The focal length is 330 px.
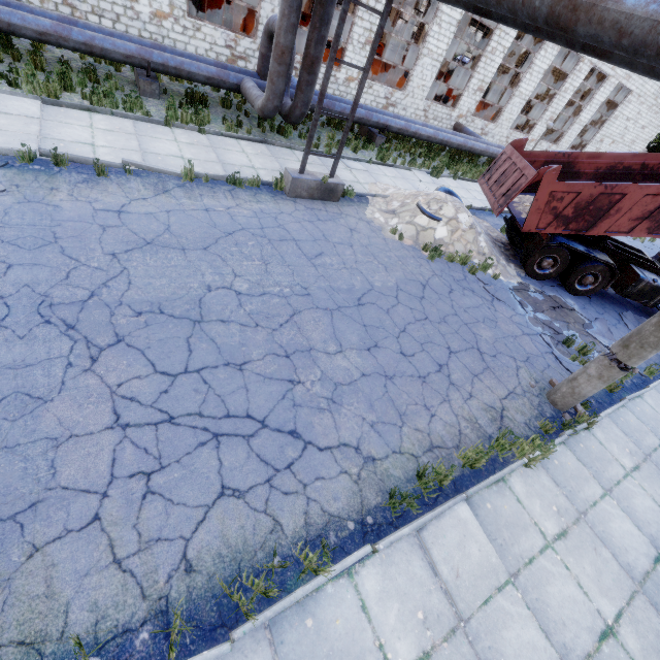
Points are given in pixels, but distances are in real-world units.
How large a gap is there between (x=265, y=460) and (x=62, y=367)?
2845mm

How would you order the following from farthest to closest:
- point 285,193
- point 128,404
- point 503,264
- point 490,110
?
point 490,110 → point 503,264 → point 285,193 → point 128,404

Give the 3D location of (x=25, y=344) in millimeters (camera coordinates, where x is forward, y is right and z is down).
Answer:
(4246, -3921, 192)

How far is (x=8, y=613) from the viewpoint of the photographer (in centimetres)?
273

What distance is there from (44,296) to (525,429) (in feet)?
27.2

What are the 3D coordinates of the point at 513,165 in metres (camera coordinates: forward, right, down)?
(10.23, 5.68, -5.10)

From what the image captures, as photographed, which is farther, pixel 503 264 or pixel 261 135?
pixel 261 135

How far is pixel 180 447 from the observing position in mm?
4027

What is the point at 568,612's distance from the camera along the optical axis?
13.8ft

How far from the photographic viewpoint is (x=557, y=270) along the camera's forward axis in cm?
1083

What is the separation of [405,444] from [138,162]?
8.49 meters

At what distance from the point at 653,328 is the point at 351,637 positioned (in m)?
6.28

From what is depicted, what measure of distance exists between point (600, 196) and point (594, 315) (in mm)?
3917

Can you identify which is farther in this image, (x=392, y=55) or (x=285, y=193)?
(x=392, y=55)

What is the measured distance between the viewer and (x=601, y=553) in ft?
16.2

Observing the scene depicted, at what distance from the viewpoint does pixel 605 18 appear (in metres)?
3.32

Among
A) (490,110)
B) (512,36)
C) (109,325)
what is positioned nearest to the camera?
(109,325)

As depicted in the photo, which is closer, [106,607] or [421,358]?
[106,607]

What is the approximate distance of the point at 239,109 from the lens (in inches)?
512

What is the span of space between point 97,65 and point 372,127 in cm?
1077

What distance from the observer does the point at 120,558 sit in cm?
318

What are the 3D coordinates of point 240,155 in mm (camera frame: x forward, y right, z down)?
(10320, -2790, -5467)

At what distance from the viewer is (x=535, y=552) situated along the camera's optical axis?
4613 mm
